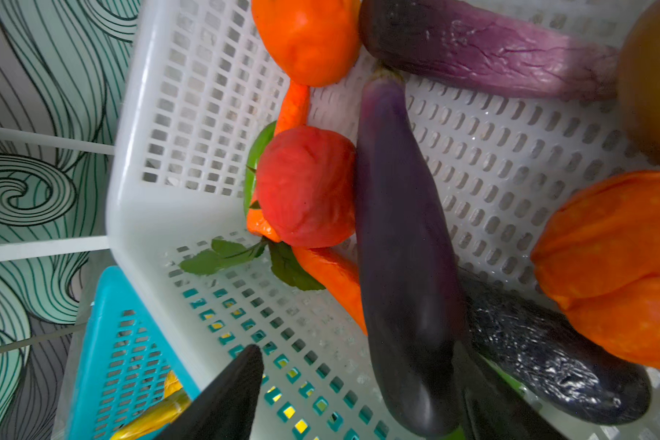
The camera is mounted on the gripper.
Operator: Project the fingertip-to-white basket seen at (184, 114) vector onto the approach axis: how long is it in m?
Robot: 0.133 m.
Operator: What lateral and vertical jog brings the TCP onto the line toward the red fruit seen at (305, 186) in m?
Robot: Left: 0.024 m, up: 0.042 m.
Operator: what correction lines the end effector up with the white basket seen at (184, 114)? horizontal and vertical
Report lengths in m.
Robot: Left: 0.123 m, up: 0.069 m.
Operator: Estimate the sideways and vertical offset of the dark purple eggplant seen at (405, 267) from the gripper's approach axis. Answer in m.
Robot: Right: 0.023 m, up: 0.023 m.
